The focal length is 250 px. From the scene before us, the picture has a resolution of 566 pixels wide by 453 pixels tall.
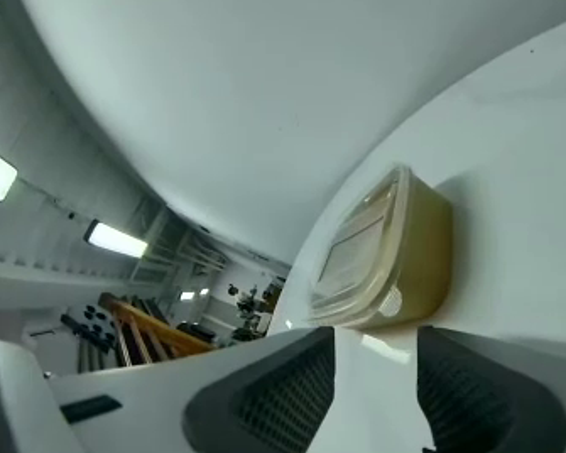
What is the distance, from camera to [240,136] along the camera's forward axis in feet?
2.437

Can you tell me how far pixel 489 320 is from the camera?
0.344 feet

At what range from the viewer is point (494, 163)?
0.142m

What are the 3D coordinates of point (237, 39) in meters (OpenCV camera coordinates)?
(-0.103, -0.330, 0.412)

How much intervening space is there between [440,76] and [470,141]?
6.60 inches

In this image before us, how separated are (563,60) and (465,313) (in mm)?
206

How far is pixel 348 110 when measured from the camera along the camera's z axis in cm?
44.1

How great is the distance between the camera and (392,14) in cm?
23.4

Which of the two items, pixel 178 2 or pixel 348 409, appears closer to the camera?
pixel 348 409

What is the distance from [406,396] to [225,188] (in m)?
1.239

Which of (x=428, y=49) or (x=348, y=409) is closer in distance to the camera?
(x=348, y=409)

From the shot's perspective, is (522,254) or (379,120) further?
(379,120)

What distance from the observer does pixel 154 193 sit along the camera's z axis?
2828 mm

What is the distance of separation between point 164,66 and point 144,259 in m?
3.257

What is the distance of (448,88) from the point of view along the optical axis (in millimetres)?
268

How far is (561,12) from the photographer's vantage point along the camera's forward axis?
0.101m

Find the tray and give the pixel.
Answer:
(377, 249)

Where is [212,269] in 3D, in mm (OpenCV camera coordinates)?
(-1224, 733, 4558)
